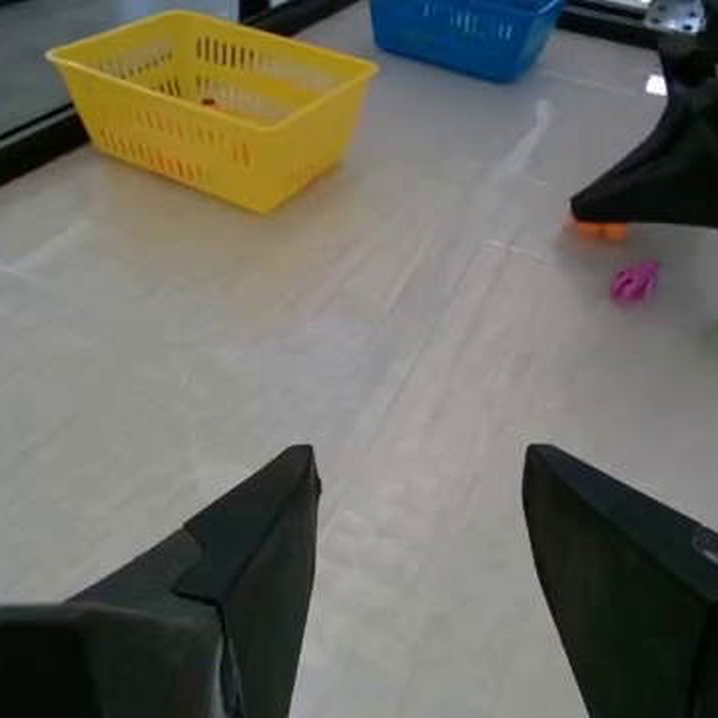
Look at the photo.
> Seen through the front of a slide of this image, which side holds the orange trinket, right or left?
Right.
> After turning this image 90 degrees to the right, is the orange trinket in the bottom or top half?
Bottom.
